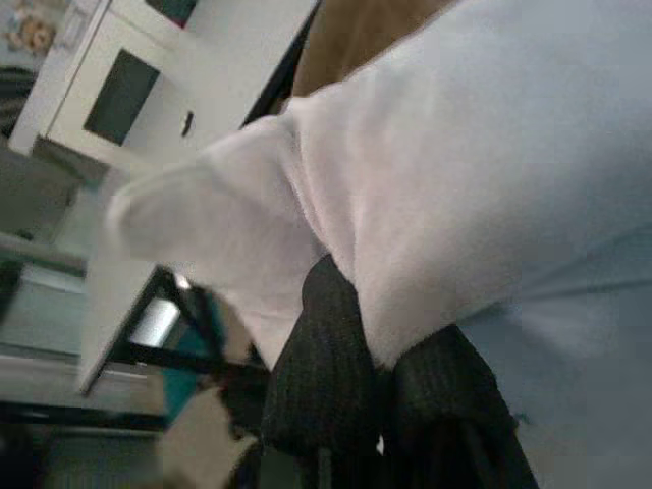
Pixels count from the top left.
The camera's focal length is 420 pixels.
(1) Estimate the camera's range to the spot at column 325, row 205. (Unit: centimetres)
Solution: The depth is 8.3 centimetres.
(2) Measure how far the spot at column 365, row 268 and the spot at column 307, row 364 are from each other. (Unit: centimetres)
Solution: Roughly 1.8 centimetres.
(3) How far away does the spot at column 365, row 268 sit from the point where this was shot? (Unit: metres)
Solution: The spot at column 365, row 268 sits about 0.067 metres away.
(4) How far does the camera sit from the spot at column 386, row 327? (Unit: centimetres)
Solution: That's 6.4 centimetres.
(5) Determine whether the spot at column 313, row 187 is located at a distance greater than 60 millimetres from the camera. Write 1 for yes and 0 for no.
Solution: 1
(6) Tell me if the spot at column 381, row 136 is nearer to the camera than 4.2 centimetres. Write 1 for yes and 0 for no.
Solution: 0
